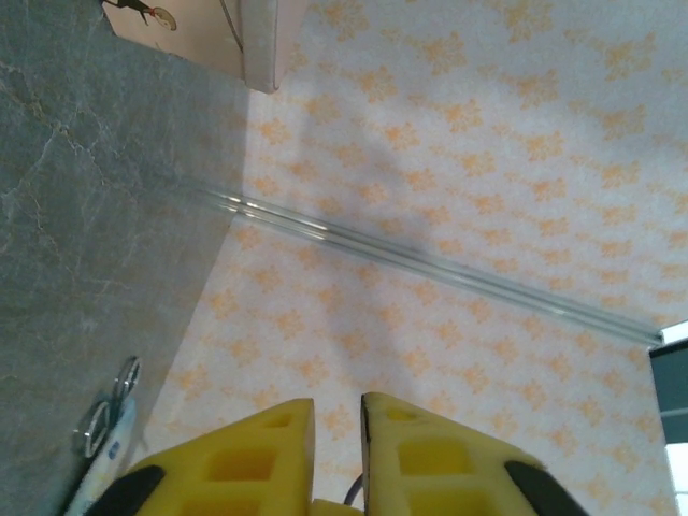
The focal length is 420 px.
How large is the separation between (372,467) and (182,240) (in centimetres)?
44.8

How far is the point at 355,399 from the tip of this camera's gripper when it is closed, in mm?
673

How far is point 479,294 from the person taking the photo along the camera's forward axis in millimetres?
886

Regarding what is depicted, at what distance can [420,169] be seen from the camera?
26.43 inches

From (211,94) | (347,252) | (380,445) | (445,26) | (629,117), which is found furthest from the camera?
(347,252)

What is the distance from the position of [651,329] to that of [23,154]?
1123 mm

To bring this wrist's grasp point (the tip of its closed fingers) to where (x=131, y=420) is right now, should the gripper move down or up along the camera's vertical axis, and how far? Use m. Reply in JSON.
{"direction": "down", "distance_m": 0.133}

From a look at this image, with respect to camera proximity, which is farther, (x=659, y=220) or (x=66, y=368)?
(x=659, y=220)

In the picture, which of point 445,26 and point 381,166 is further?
point 381,166

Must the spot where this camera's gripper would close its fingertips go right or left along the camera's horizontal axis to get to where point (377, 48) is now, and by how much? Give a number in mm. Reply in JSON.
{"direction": "right", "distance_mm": 47}

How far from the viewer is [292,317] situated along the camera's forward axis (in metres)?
0.77

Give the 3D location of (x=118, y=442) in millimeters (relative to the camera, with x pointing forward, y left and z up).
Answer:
(402, 211, -176)

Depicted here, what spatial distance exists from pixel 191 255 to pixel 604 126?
1.817ft

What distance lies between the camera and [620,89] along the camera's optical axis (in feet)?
1.62

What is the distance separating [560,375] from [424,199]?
0.47 metres

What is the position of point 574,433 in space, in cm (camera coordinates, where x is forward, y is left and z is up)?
(79.3, -44.7, -33.1)

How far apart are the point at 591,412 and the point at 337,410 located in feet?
1.68

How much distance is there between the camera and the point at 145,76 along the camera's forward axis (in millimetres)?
263

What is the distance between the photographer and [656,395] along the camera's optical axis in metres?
0.87

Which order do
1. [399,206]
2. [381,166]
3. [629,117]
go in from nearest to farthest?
[629,117], [381,166], [399,206]

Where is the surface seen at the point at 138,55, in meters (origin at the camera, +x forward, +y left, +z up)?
(0.246, 0.118, 0.119)

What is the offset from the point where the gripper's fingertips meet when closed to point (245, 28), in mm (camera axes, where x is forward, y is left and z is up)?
(86, 41, 134)

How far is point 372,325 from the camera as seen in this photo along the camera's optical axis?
2.631ft

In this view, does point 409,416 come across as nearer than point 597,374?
Yes

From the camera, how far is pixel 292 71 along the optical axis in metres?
0.56

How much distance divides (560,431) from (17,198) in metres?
0.90

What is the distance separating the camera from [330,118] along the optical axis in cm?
62.2
